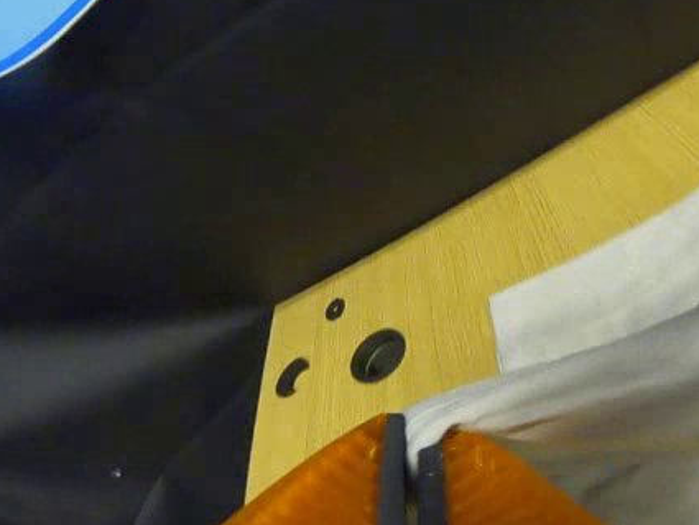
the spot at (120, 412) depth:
550mm
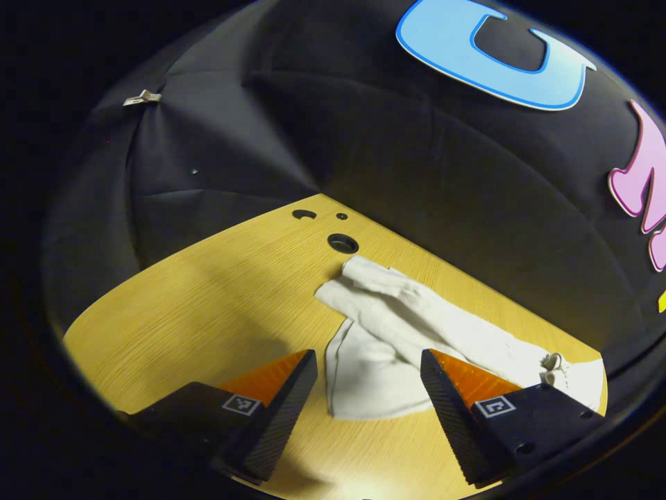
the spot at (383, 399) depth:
166mm
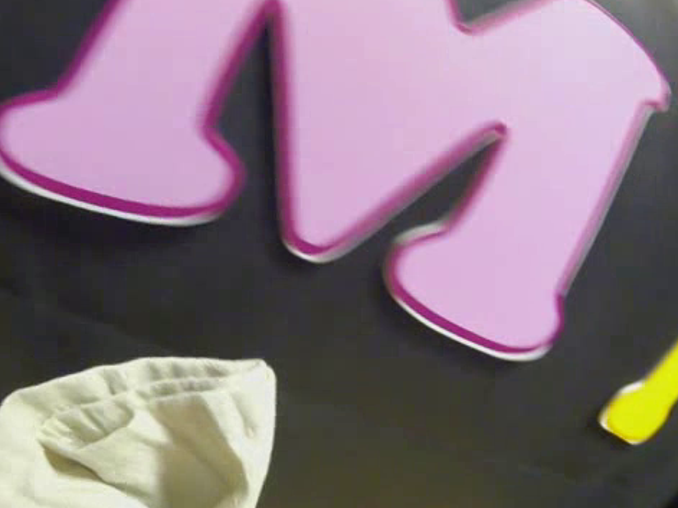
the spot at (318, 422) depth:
282mm
